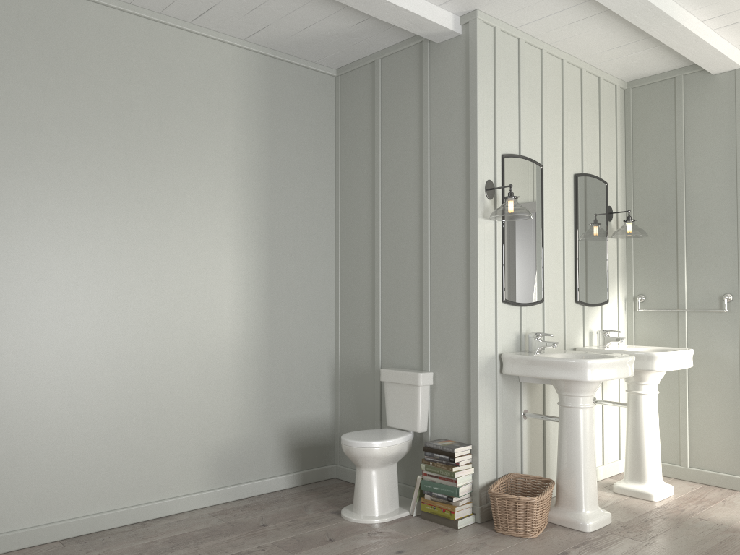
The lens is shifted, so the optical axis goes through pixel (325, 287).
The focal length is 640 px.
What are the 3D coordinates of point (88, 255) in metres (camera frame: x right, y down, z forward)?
(-1.21, -0.16, 3.27)

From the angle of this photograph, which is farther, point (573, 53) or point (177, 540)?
point (573, 53)

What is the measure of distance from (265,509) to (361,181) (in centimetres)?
211

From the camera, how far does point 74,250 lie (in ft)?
10.6

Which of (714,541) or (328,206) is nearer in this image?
(714,541)

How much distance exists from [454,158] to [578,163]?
1.10 metres

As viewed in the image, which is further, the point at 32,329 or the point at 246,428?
the point at 246,428

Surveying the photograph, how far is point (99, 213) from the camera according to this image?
331 centimetres

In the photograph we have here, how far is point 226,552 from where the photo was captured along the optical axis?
300 centimetres

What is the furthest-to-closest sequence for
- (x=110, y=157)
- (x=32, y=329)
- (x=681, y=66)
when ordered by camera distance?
(x=681, y=66) > (x=110, y=157) > (x=32, y=329)

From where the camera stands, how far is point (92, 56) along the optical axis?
130 inches

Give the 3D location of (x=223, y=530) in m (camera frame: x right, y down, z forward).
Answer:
(-0.52, 1.25, 3.29)

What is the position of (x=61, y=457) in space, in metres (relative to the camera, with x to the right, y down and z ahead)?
(-1.31, 0.84, 3.17)

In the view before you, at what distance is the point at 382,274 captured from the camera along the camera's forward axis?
401cm

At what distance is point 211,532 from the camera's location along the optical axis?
3258 millimetres

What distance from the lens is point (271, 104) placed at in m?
4.04

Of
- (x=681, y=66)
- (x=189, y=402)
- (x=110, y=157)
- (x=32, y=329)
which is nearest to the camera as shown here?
(x=32, y=329)

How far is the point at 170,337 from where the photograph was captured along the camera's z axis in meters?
3.56

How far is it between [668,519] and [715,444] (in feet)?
3.18

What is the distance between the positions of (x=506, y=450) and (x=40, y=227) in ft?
8.99

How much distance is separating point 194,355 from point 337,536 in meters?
1.26

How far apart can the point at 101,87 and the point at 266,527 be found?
245cm

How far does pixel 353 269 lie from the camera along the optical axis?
4221 millimetres
